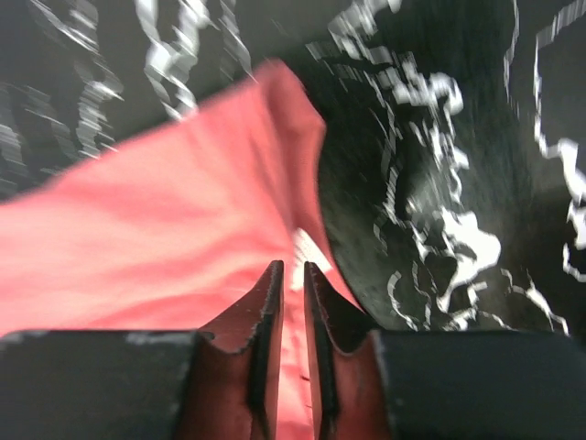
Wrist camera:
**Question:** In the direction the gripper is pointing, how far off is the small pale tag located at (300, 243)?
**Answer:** 4.2 cm.

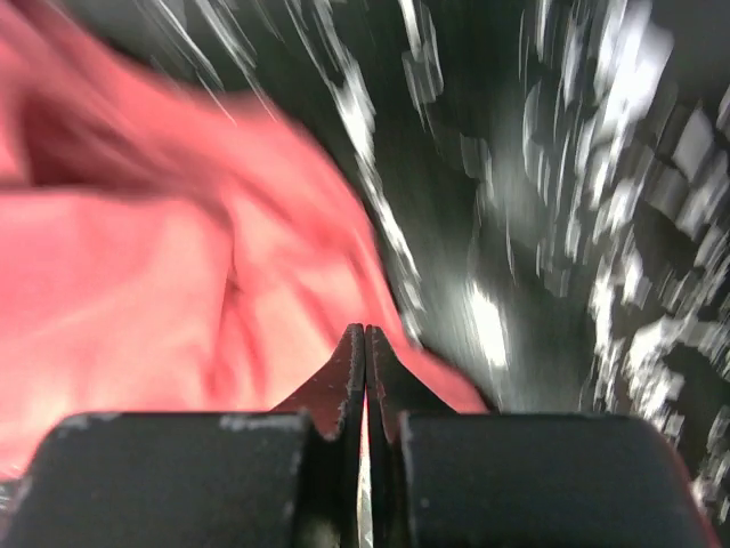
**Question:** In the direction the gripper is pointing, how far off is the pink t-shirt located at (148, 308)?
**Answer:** 6.8 cm.

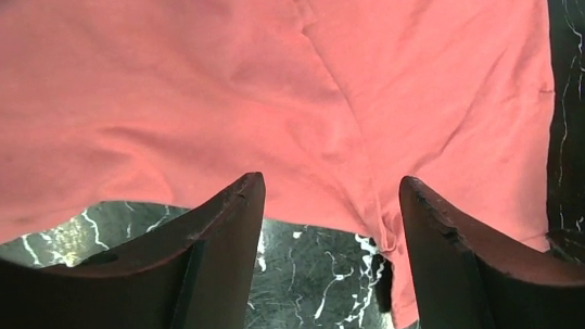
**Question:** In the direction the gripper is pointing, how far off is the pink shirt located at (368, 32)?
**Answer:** 17.1 cm.

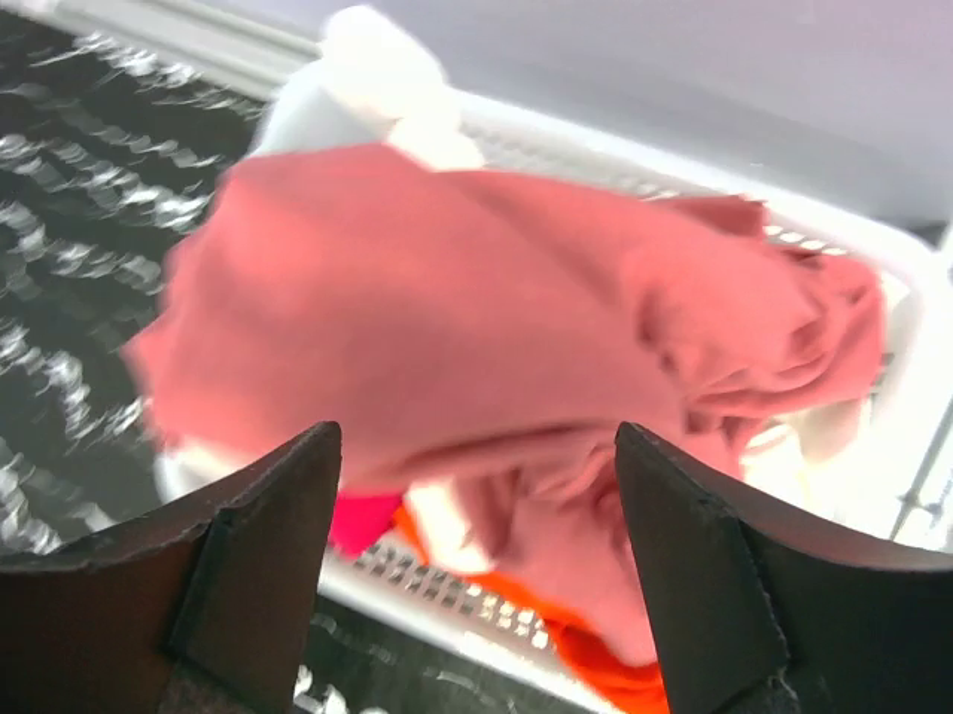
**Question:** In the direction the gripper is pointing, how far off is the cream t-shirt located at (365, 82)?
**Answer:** 21.0 cm.

